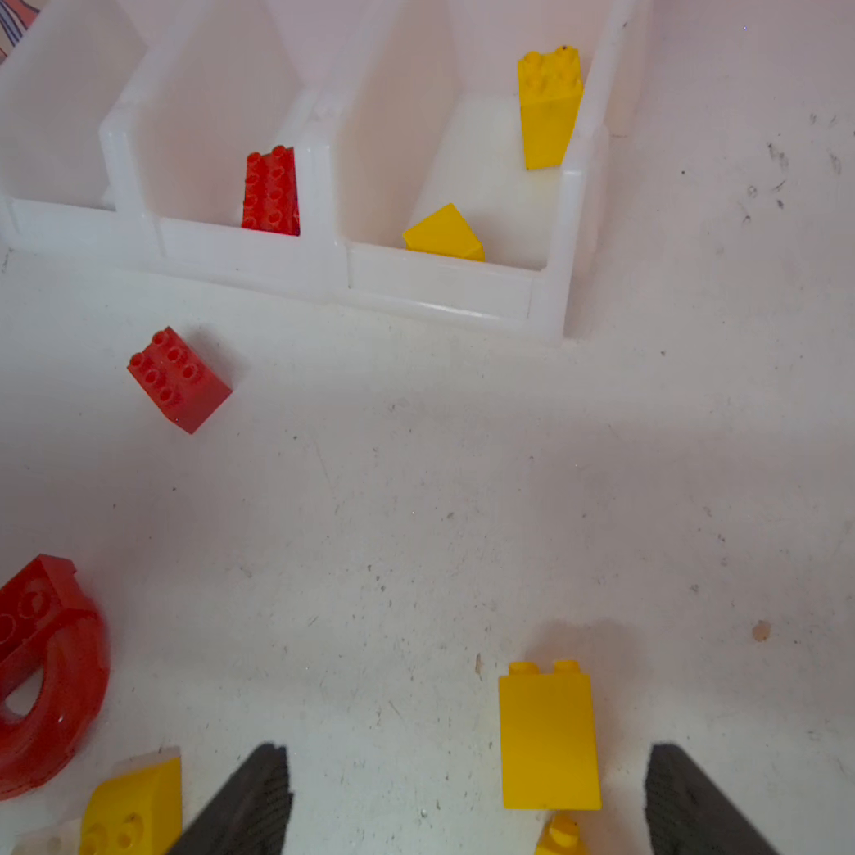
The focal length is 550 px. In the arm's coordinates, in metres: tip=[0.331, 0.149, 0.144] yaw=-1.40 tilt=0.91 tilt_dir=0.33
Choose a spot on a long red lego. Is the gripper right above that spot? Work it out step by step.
Long red lego: at (187, 390)
Spot straight below the gripper: (526, 755)
Gap right in the image ≈ -0.174 m
Gap up in the image ≈ 0.161 m
Image right, in the arm's axes = (cos(yaw), sin(yaw)) = (cos(-1.40), sin(-1.40)) = (0.170, -0.985)
Image up, in the arm's axes = (-sin(yaw), cos(yaw)) = (0.985, 0.170)
Move = gap right × image right + gap up × image up = -0.174 × (0.170, -0.985) + 0.161 × (0.985, 0.170) = (0.129, 0.199) m
Goal = tip + move = (0.331, 0.149) + (0.129, 0.199) = (0.460, 0.348) m
Distance to move = √(0.129² + 0.199²) = 0.237 m
Lined up (within 0.02 m)? 0.237 ≥ 0.02, so no
